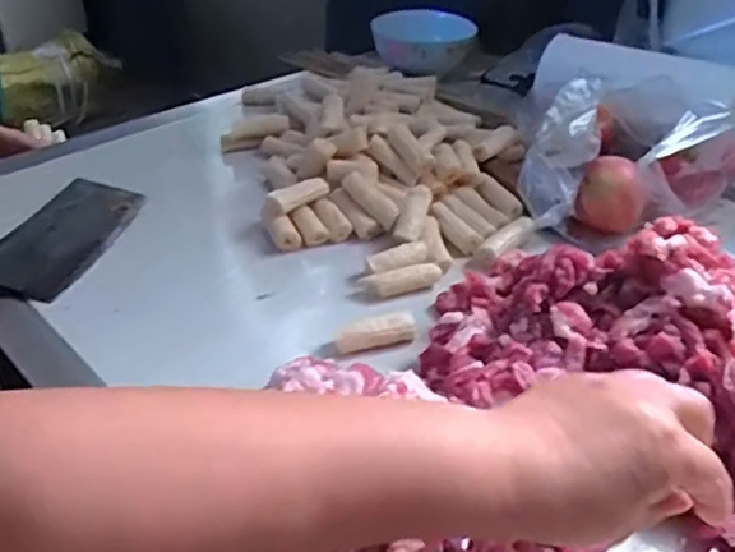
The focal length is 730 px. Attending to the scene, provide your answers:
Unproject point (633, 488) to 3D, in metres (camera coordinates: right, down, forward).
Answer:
(0.114, 0.091, 0.315)

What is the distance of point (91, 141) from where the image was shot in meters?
0.784

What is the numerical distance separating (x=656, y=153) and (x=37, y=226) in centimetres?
51.3

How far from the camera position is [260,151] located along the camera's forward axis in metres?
0.769

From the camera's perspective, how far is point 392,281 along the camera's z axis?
58.3 cm

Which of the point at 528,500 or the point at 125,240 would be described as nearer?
the point at 528,500

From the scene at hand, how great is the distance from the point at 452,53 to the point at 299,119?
237 millimetres

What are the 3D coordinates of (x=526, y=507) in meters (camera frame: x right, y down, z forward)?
(0.066, 0.096, 0.305)

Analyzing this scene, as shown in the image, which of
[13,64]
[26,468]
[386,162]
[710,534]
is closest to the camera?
[26,468]

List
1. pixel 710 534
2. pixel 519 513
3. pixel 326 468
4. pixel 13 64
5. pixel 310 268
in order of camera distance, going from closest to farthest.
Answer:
pixel 326 468, pixel 519 513, pixel 710 534, pixel 310 268, pixel 13 64

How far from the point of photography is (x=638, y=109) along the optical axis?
29.82 inches

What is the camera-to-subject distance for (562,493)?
12.07 inches

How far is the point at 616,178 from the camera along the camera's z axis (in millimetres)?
634

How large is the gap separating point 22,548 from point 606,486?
0.739ft

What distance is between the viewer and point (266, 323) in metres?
0.650

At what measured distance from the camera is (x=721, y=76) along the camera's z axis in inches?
29.22

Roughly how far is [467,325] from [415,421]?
20.6cm

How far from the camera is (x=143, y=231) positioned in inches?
26.66

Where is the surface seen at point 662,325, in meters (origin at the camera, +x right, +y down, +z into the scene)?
(0.183, 0.030, 0.454)

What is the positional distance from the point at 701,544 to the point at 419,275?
278mm

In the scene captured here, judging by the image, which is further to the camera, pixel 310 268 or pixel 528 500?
pixel 310 268

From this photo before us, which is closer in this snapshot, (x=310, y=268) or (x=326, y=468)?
(x=326, y=468)

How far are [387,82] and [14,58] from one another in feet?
3.892
